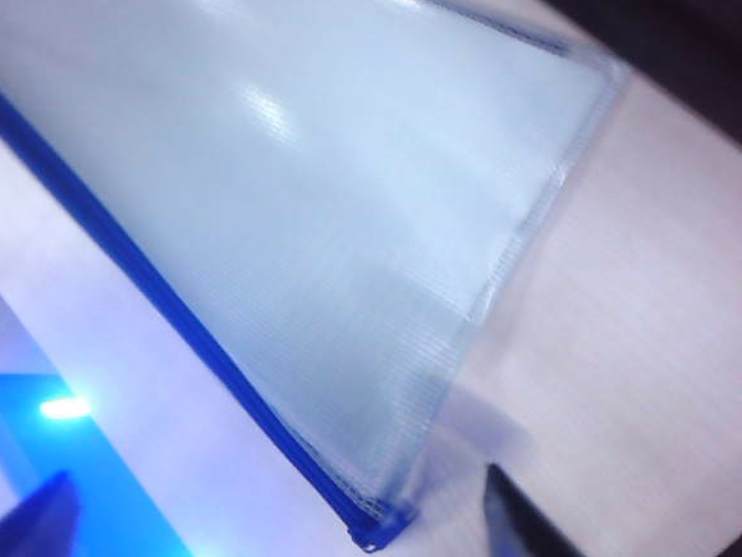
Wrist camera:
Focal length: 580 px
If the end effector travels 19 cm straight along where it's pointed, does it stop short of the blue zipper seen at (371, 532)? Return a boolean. False
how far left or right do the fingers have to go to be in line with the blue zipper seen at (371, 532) It comes to 0.022 m to the right.
